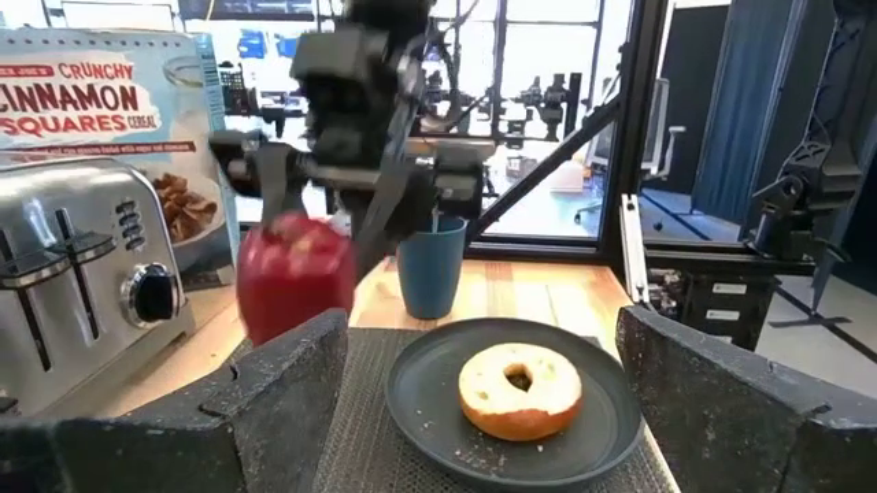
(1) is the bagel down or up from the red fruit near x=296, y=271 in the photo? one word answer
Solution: down
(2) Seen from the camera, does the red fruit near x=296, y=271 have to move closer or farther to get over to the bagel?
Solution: farther
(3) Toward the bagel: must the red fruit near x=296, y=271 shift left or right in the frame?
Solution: right
